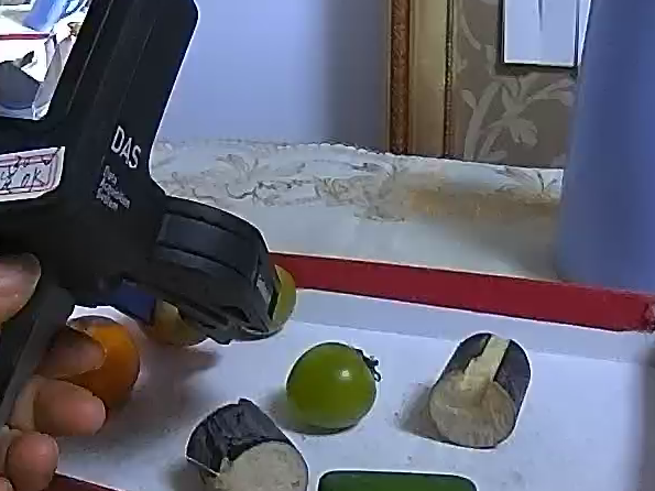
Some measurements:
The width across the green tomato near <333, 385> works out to 3.4 centimetres.
